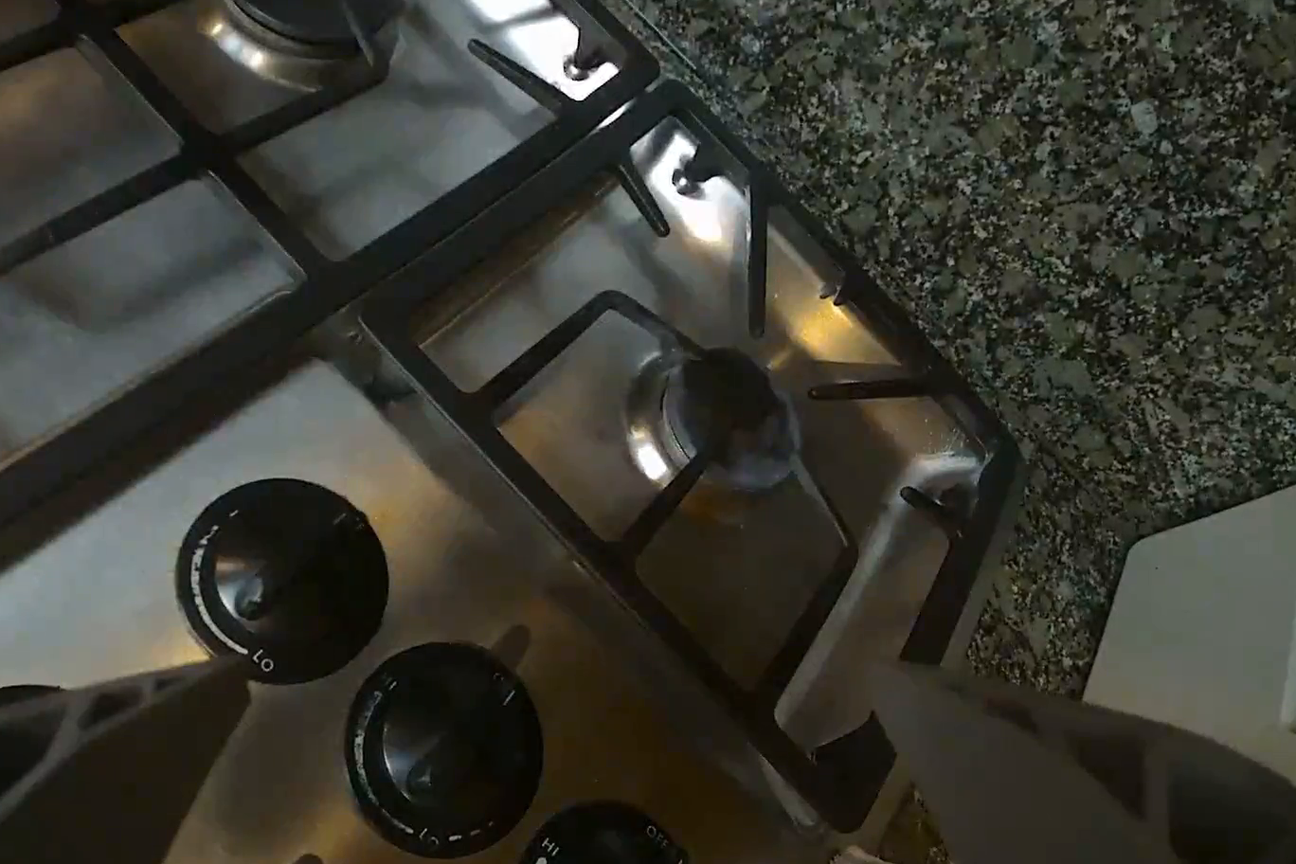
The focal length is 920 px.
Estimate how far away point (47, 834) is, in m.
0.075
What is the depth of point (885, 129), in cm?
48.2
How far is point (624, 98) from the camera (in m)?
0.443
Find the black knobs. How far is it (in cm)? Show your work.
Position in the image: (441, 742)
Edge pixels: (444, 642), (444, 858)
Size in pixels = 858 - 642 = 216 px
Physical size ≈ 6.8 cm
Distance from the camera = focal length × physical size / size in pixels = 920 × 6.8 / 216 = 29.0 cm
